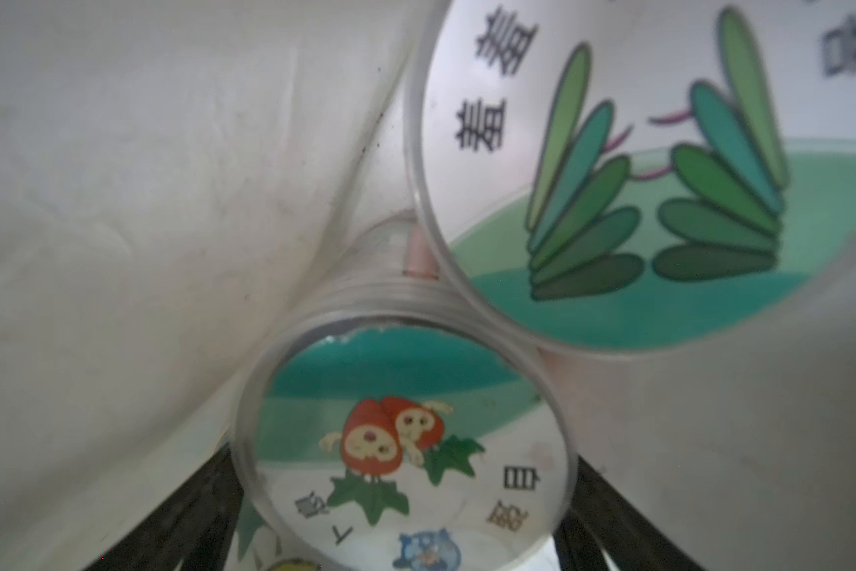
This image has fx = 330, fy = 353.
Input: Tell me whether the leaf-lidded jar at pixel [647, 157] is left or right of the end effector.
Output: Easy: right.
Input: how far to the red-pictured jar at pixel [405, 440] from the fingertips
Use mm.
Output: I'd put it at 26 millimeters.
